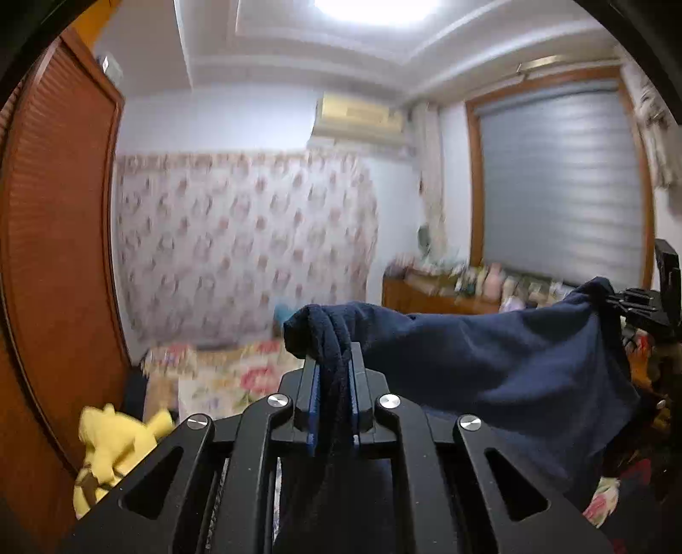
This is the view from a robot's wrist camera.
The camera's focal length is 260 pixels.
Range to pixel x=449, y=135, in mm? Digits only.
1974
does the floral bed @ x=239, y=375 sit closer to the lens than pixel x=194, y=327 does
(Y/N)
Y.
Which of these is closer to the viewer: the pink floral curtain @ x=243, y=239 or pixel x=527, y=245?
pixel x=527, y=245
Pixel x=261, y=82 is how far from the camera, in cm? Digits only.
175.1
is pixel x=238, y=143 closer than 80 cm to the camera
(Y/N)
N.
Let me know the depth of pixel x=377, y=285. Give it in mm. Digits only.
2513
